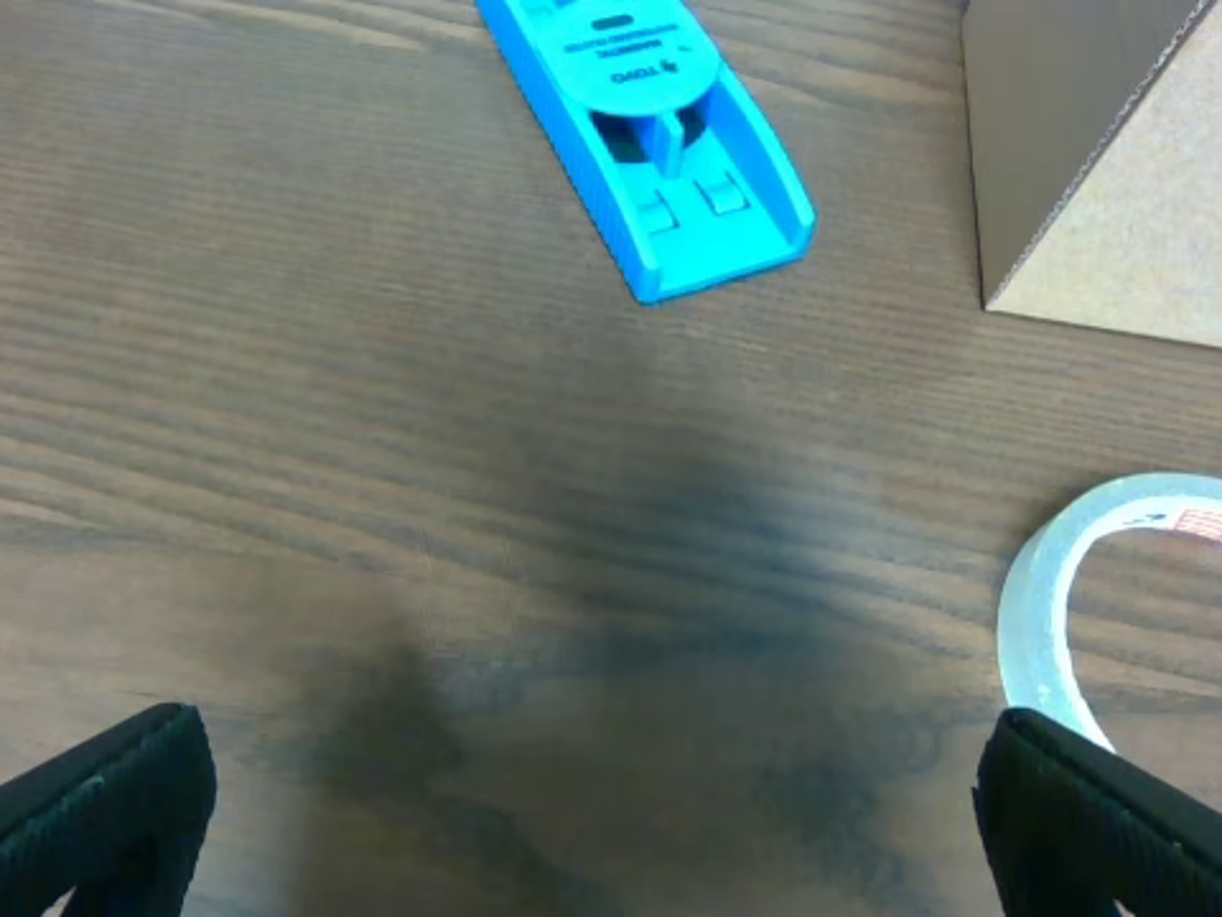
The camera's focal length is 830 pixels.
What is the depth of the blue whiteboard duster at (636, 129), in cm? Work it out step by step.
Physical size: about 5.4 cm
Endpoints: (565, 169), (735, 76)
Size in the image = sqrt((735 - 565)^2 + (169 - 76)^2) = 194 px
Distance = focal length * physical size / size in the image = 830 * 5.4 / 194 = 23.1 cm
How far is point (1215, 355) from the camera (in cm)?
22.7
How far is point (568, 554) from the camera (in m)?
0.190
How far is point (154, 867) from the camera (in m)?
0.087
